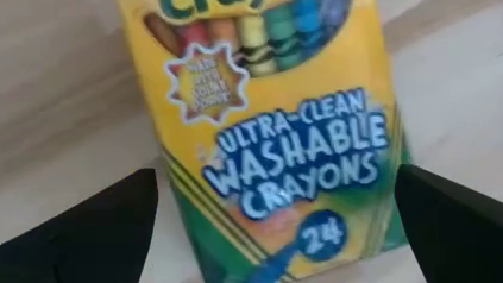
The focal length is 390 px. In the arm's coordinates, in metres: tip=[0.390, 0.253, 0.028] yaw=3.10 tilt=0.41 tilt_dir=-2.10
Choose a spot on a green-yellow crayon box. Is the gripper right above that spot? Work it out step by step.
Green-yellow crayon box: pixel (258, 106)
Going straight down, the gripper lands at: (267, 183)
Error right in the picture ≈ -0.005 m
Error up in the picture ≈ 0.021 m
Picture right, in the arm's axes = (cos(yaw), sin(yaw)) = (cos(3.10), sin(3.10)) = (-0.999, 0.042)
Picture up, in the arm's axes = (-sin(yaw), cos(yaw)) = (-0.042, -0.999)
Move = error right × picture right + error up × picture up = -0.005 × (-0.999, 0.042) + 0.021 × (-0.042, -0.999) = (0.004, -0.021) m
Goal = tip + move = (0.390, 0.253) + (0.004, -0.021) = (0.394, 0.232) m
Length of the move = √(0.004² + (-0.021)²) = 0.021 m
Lined up (within 0.02 m)? 0.021 ≥ 0.02, so no
